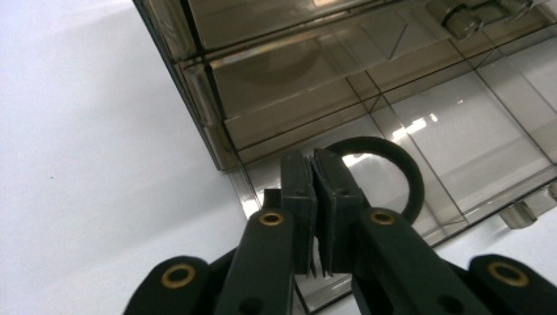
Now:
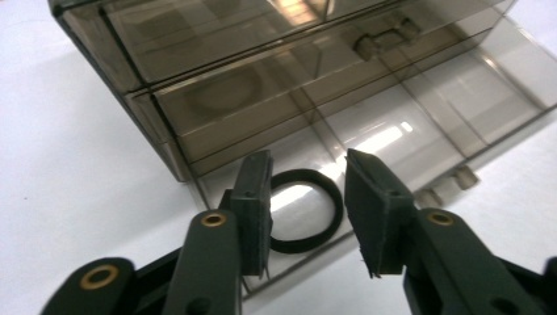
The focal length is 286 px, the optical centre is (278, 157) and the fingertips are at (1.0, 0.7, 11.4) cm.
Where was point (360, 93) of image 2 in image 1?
[429, 80]
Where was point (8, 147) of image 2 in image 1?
[34, 120]
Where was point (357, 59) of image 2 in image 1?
[444, 36]
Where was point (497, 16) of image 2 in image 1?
out of view
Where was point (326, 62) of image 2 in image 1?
[405, 38]
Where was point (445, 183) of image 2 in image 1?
[536, 193]
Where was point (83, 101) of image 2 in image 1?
[114, 73]
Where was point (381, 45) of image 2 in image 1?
[480, 18]
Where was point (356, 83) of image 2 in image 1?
[420, 68]
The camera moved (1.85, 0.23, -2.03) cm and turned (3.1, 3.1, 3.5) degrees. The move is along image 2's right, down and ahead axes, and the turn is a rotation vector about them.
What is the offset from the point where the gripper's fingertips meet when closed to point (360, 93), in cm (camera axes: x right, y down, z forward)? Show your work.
Match in image 1: (429, 80)
Lens distortion: small
With the camera's turn undone = (429, 80) rotated by (-3.1, -3.1, -3.5) degrees = (404, 90)
Shift in x = 404 - 360 = 44 px
Pixels from centre = 404 - 278 = 126 px
Depth = (focal length * move right - pixels from centre * move ahead) / shift = (286 * 1.85 - 126 * (-2.03)) / 44 = (529.1 - (-255.78)) / 44 = 784.88 / 44 = 17.8 cm
Right of the camera = (x - centre x) * depth / focal length = (360 - 278) * 17.8 / 286 = 5.1 cm
Down from the camera = (y - centre y) * depth / focal length = (93 - 157) * 17.8 / 286 = -4.0 cm
Offset = (right, down, depth) - fingertips = (5.1, -4.0, 17.8) - (1.0, 0.7, 11.4) = (4.1, -4.7, 6.4) cm
Between the fingers? no
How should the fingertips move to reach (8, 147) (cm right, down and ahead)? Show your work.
Match in image 1: (34, 120)
Lens distortion: small
With the camera's turn undone = (34, 120) rotated by (-3.1, -3.1, -3.5) degrees = (6, 150)
Shift in y = 150 - 147 = 3 px, too small to triangulate
Depth: about 16.2 cm
Right of the camera: about -15.5 cm
Down from the camera: about -0.6 cm
Offset = (right, down, depth) - fingertips = (-15.5, -0.6, 16.2) - (1.0, 0.7, 11.4) = (-16.5, -1.3, 4.8) cm
Between the fingers? no
